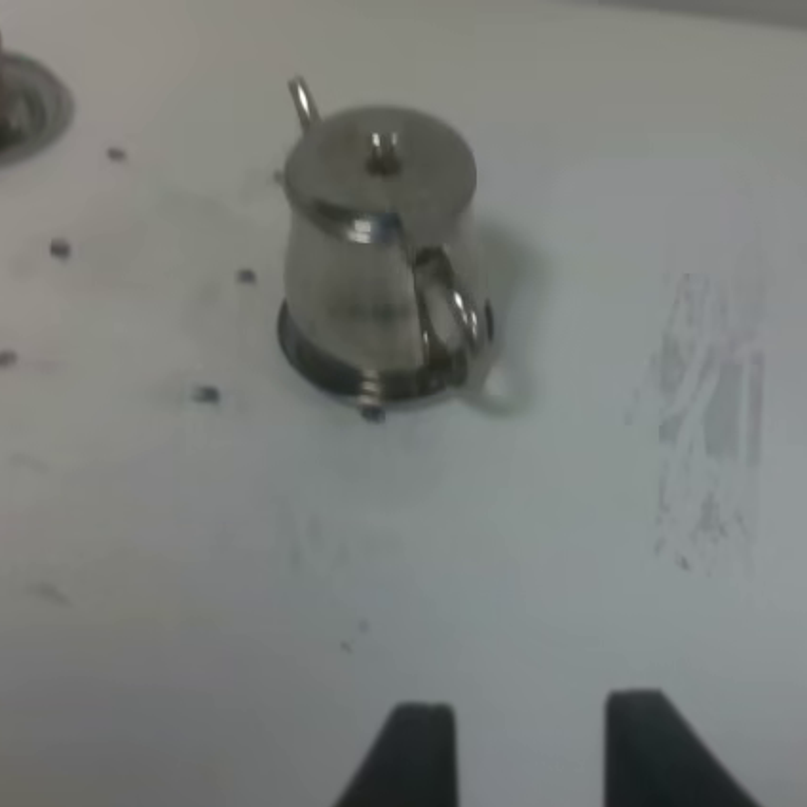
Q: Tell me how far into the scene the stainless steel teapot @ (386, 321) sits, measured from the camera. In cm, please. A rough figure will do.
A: 45 cm.
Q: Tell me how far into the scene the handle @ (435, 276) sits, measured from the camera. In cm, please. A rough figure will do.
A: 43 cm.
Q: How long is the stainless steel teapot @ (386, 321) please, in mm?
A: 115 mm.
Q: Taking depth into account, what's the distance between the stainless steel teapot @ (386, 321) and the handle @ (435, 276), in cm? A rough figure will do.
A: 3 cm.
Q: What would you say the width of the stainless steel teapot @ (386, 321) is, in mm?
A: 70 mm.
